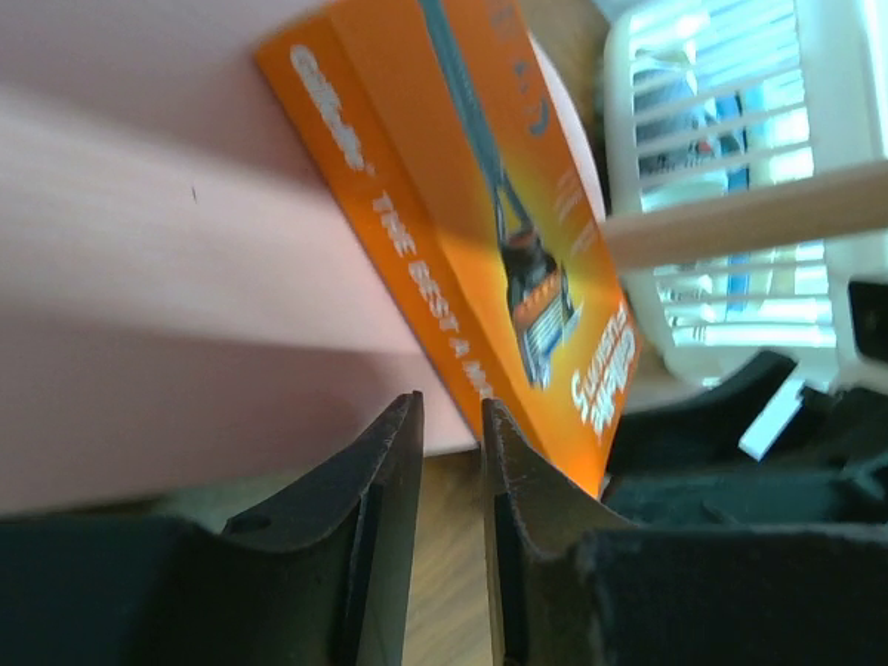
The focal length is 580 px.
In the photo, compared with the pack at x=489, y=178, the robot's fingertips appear lower.
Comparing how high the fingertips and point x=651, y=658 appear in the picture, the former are higher.
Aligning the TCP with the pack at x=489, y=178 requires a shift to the right.
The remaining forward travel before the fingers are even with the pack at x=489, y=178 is 0.064 m.
